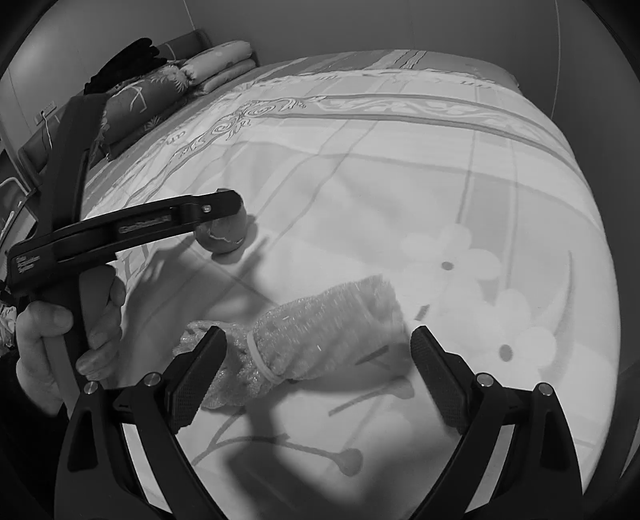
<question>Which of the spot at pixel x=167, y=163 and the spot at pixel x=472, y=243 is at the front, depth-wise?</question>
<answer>The spot at pixel x=472, y=243.</answer>
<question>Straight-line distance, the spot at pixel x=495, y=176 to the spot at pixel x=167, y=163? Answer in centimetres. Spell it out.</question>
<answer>Fifty-five centimetres.</answer>
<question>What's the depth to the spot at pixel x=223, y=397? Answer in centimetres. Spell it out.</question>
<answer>Eleven centimetres.</answer>
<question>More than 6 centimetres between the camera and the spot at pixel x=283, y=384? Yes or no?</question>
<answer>Yes.</answer>
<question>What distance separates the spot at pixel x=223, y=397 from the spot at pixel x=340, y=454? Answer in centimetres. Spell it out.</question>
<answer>Seven centimetres.</answer>
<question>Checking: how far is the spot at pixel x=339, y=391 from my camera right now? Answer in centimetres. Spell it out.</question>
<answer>Eleven centimetres.</answer>
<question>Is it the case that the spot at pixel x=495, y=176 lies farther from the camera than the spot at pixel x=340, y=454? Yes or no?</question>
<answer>Yes.</answer>
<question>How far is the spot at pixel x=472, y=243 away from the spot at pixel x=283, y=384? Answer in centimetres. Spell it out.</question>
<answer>Fifteen centimetres.</answer>
